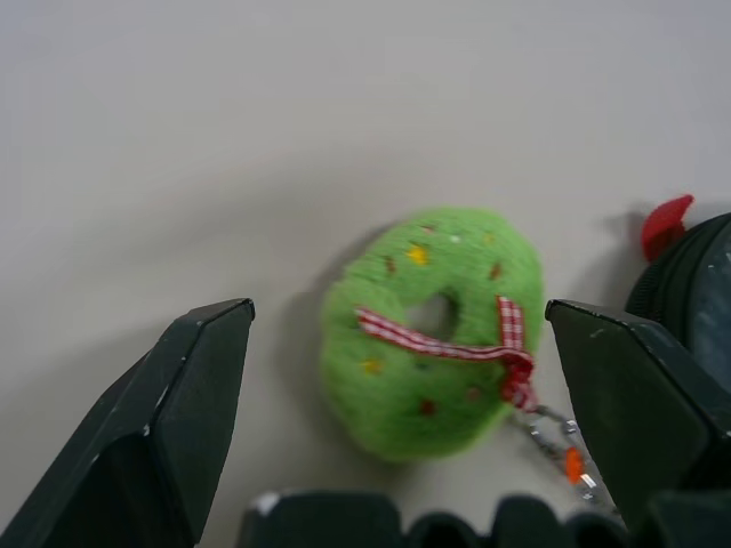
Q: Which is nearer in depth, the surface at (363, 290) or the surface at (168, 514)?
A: the surface at (168, 514)
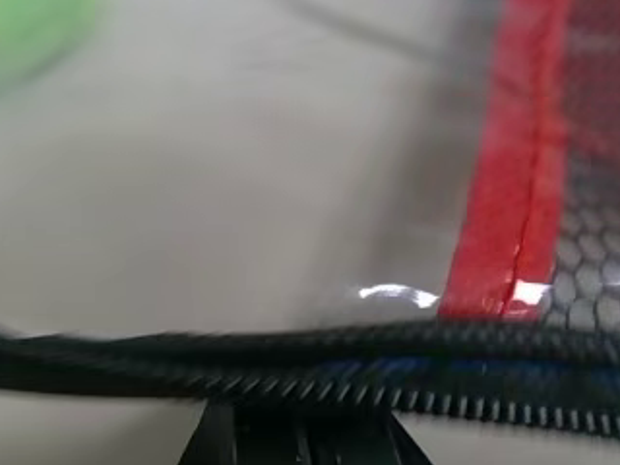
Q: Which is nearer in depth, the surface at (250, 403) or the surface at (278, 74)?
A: the surface at (250, 403)
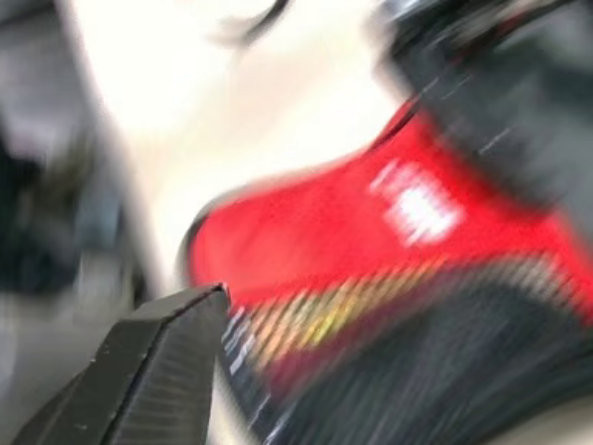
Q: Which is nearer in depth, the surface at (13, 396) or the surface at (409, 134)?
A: the surface at (409, 134)
